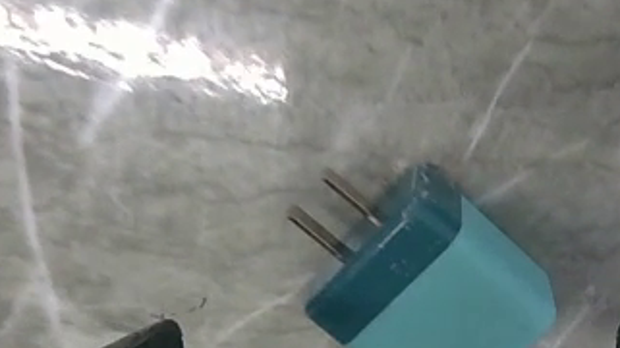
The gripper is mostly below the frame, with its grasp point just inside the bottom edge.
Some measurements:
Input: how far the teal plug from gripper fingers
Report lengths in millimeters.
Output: ~21 mm
